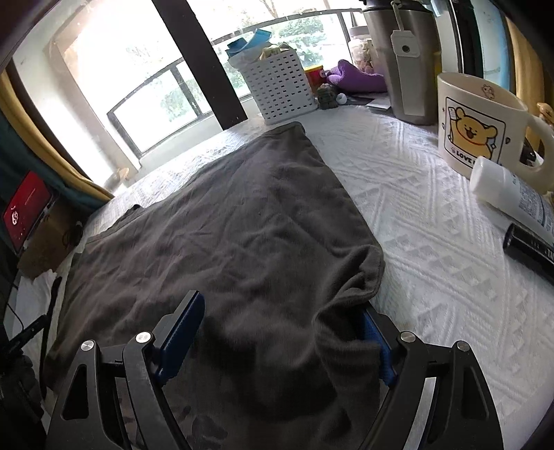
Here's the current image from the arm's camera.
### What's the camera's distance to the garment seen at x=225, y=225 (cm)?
~17.2 cm

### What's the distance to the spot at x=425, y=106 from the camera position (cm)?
~15.8 cm

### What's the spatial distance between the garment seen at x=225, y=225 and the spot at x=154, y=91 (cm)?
~202.7 cm

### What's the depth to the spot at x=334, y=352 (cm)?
~8.0 cm

